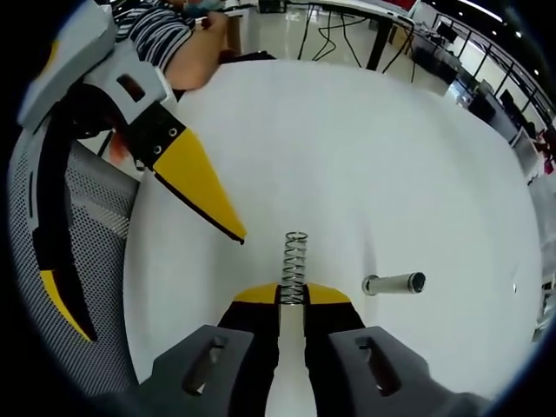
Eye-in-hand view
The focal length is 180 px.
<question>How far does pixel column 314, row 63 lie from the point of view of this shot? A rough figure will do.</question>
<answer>26 cm</answer>
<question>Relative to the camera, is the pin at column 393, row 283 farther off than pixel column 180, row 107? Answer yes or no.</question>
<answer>No</answer>
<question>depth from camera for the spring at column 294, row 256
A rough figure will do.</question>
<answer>12 cm</answer>
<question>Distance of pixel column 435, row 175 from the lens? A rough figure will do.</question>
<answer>17 cm</answer>
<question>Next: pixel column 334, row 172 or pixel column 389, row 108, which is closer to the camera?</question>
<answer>Pixel column 334, row 172</answer>
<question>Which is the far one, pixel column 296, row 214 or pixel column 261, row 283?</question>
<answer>Pixel column 296, row 214</answer>
